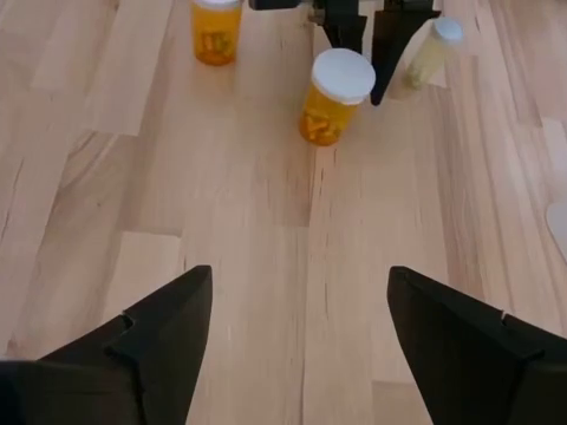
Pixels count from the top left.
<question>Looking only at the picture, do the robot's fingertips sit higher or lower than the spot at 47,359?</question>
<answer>higher</answer>
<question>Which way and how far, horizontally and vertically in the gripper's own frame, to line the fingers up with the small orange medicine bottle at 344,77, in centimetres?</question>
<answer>right by 4.2 centimetres; up by 5.3 centimetres</answer>
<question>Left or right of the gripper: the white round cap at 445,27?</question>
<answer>right</answer>
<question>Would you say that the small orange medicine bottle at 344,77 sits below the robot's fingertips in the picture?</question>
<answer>no</answer>
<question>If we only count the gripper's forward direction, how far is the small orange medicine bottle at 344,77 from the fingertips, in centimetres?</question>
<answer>19.2 centimetres</answer>
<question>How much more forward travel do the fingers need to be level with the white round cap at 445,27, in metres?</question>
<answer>0.252 metres</answer>
